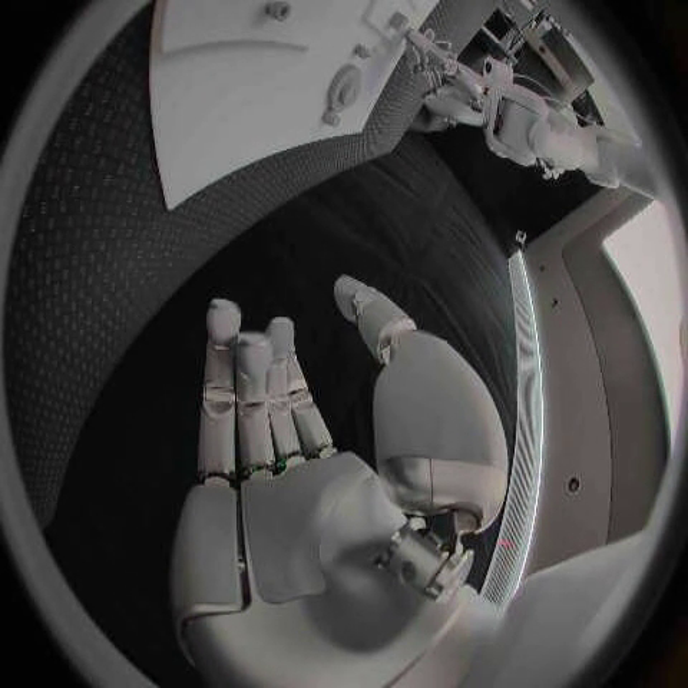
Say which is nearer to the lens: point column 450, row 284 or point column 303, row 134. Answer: Point column 303, row 134.
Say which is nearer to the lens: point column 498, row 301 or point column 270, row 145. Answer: Point column 270, row 145.
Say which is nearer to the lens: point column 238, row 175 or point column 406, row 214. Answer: Point column 238, row 175.
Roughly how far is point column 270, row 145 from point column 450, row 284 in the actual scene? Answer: 130cm.
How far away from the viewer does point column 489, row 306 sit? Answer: 134cm.
